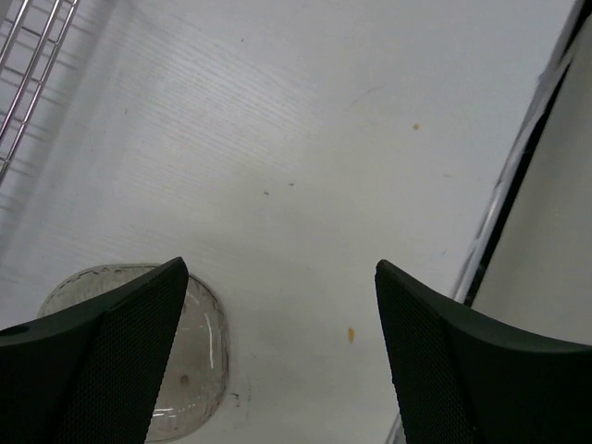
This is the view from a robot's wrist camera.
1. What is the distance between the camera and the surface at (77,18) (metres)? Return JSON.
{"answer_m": 0.275}
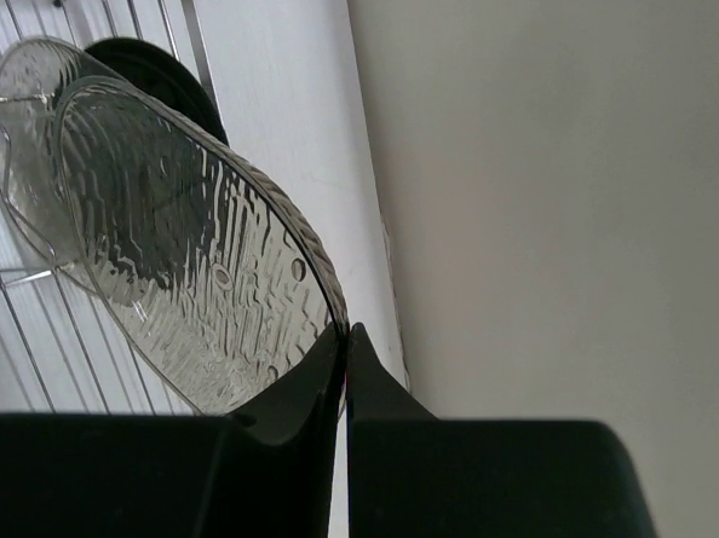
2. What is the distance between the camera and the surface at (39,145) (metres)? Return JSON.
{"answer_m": 0.297}
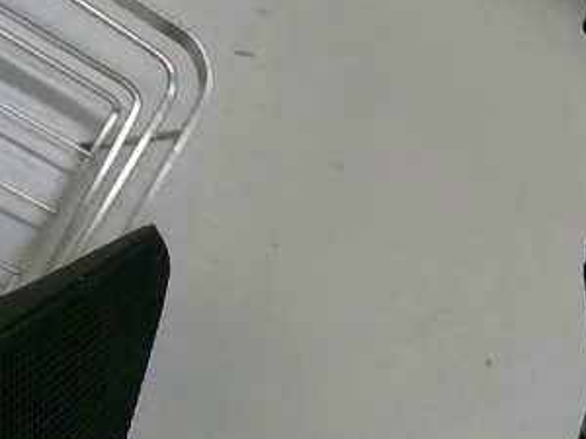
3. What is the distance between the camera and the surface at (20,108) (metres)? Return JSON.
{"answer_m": 0.381}
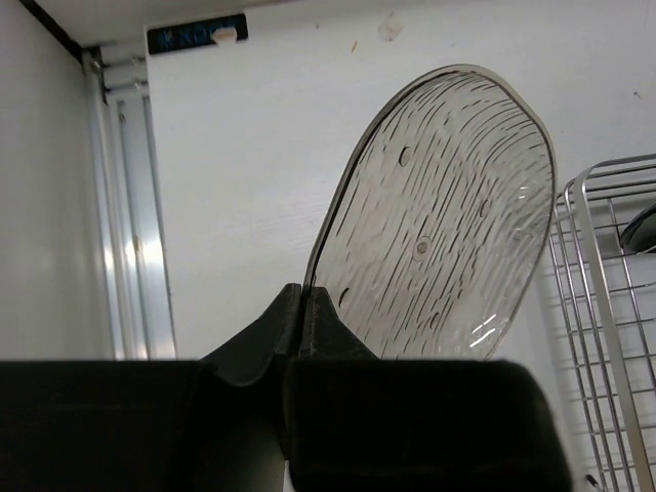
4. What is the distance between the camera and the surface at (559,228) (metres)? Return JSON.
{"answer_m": 0.394}
